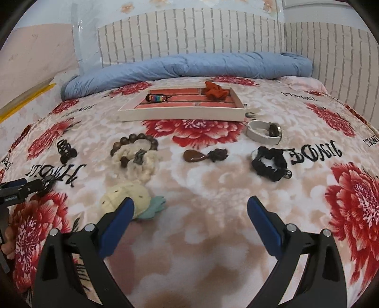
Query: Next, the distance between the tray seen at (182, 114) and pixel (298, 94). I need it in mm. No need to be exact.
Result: About 698 mm, straight-line.
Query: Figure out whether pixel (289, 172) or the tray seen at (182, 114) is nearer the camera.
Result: Pixel (289, 172), it seems.
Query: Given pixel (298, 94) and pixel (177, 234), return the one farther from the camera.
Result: Pixel (298, 94) is the farther one.
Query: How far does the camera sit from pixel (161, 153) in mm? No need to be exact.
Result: Depth: 256 mm.
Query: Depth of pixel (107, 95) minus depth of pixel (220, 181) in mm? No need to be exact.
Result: My estimate is 474 mm.
